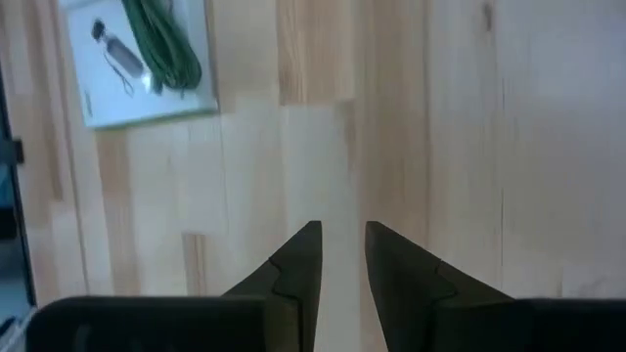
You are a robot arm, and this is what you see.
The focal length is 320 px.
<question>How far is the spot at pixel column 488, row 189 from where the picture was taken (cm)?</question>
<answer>about 13.8 centimetres</answer>
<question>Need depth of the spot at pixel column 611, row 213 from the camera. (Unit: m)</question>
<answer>about 0.121 metres</answer>
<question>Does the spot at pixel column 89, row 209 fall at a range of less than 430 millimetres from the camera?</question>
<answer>yes</answer>
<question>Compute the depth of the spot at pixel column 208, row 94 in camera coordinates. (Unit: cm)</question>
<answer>about 19.1 centimetres</answer>
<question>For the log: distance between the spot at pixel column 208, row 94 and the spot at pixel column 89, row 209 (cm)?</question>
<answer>about 17.4 centimetres</answer>
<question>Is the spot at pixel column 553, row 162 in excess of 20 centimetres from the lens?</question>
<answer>no</answer>
